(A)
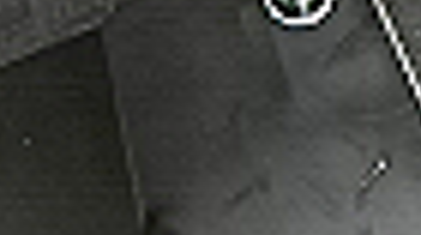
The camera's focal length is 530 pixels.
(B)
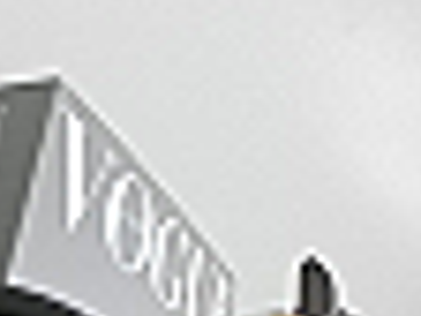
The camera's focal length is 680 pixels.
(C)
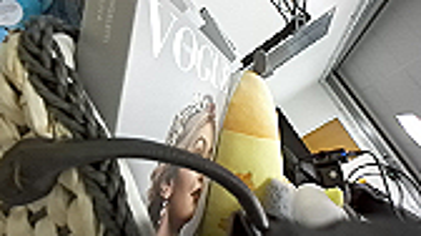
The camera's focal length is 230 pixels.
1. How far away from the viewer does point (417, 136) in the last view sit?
Looks like 104.1 in.
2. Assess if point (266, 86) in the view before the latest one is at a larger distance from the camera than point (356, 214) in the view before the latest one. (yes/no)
no
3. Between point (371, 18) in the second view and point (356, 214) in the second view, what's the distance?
About 13.0 in apart.
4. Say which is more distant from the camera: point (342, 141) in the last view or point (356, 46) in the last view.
Point (342, 141) in the last view, I'd say.
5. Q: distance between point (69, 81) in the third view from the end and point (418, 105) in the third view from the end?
~12.6 in
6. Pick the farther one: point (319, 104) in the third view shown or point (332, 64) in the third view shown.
It's point (319, 104) in the third view shown.
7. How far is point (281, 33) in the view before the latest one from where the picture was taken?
Its depth is about 24.2 in.
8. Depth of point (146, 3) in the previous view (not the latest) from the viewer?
20.2 in from the camera.
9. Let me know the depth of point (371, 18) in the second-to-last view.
Depth: 26.3 in.
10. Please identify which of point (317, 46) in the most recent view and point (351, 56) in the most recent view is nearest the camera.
The nearer one is point (317, 46) in the most recent view.
